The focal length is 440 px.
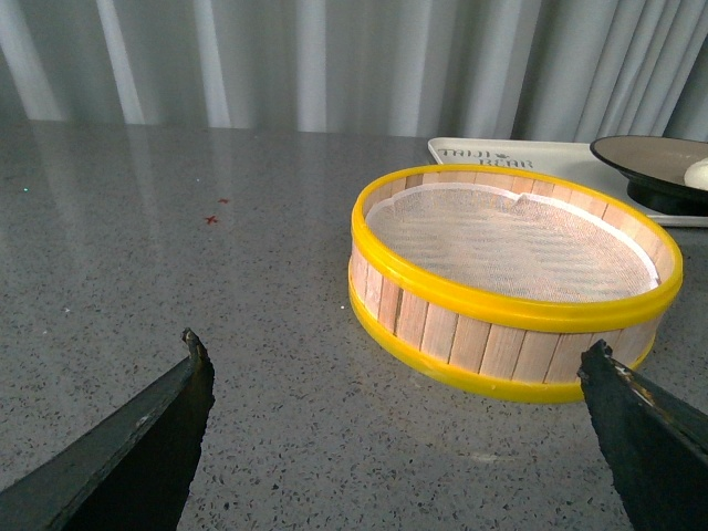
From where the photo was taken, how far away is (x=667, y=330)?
12.58 inches

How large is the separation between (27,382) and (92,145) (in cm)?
50.1

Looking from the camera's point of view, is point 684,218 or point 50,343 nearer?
point 50,343

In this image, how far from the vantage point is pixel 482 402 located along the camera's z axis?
0.822ft

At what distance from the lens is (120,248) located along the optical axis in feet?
1.255

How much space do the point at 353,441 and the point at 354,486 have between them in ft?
0.080

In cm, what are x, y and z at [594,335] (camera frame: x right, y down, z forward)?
(12.7, 3.3, 23.1)

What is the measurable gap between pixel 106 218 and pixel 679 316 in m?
0.509

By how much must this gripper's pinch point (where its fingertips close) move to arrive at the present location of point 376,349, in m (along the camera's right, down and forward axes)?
(0.006, 0.028, 0.184)

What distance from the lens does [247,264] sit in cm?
36.8

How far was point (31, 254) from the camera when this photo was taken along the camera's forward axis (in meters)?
0.369

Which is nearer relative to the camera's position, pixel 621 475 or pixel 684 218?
pixel 621 475

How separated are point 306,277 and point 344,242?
0.219 feet

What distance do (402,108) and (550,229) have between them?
0.416 meters

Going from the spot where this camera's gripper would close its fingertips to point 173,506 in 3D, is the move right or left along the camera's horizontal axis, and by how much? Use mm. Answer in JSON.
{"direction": "left", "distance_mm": 43}

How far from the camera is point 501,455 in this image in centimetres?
22.1

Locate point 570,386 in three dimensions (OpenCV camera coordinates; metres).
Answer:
(0.122, 0.064, 0.246)

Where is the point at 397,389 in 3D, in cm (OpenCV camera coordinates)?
(2.6, 6.8, 25.6)

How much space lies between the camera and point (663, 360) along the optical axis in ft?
0.953

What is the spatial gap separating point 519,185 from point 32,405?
0.394 m

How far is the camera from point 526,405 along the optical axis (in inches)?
9.87

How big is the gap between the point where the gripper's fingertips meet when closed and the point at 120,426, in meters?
0.056

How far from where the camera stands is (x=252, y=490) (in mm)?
200

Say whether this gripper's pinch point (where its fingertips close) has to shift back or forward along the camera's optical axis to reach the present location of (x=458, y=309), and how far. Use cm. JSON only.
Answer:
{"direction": "forward", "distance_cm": 13.1}

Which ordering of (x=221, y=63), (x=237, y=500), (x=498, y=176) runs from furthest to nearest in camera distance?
(x=221, y=63)
(x=498, y=176)
(x=237, y=500)

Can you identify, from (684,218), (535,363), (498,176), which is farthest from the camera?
(684,218)

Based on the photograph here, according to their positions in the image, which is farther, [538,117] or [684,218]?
[538,117]
